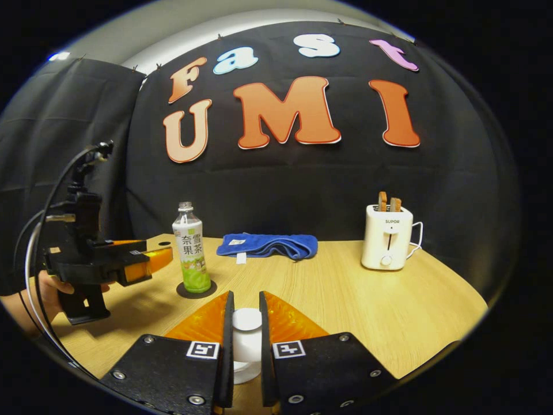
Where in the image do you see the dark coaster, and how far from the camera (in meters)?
(185,293), 0.341 meters

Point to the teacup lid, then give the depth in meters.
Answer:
(246,338), 0.085 meters

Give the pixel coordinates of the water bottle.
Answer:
(192, 248)

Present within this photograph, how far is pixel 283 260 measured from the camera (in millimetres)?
545

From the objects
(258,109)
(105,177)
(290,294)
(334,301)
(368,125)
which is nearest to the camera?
(334,301)

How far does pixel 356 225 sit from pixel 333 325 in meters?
0.46

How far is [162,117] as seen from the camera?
31.05 inches

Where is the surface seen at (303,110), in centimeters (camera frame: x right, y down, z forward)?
(11.6, -40.0, 58.9)

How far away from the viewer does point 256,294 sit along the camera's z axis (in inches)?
14.05

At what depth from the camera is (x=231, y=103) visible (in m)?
0.66

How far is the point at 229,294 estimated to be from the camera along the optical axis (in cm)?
13.1

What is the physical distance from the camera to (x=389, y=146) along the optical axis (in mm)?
518

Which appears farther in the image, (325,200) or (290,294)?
(325,200)

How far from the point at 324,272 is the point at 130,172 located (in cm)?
121.5

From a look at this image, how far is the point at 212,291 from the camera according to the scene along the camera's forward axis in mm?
360

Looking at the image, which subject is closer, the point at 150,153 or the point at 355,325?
the point at 355,325

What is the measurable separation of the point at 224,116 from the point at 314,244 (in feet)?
2.22

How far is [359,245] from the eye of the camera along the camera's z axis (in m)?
0.61

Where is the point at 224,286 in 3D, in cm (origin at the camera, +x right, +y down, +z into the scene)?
(-11.5, 21.3, 38.8)

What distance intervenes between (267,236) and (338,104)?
0.61 metres
